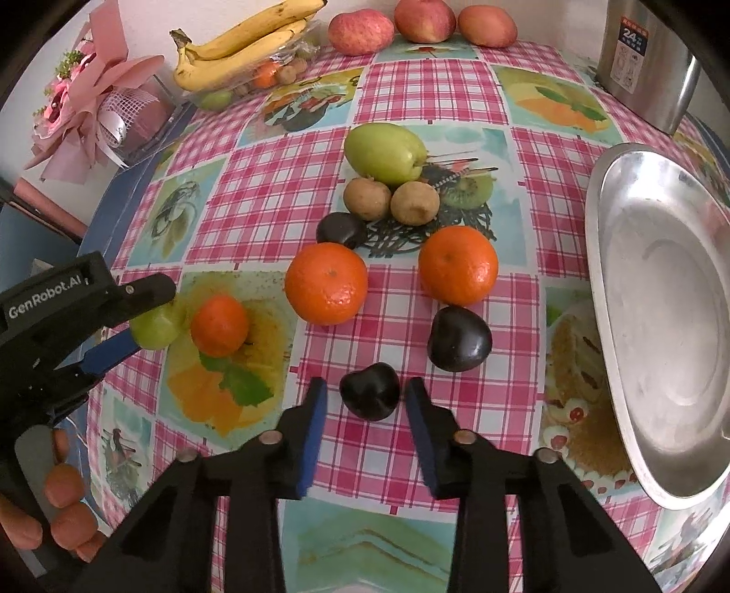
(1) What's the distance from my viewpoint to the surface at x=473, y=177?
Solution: It's 15.0 cm away.
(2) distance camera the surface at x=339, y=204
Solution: 16.8 cm.
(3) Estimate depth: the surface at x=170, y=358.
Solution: It's 17.2 cm away.
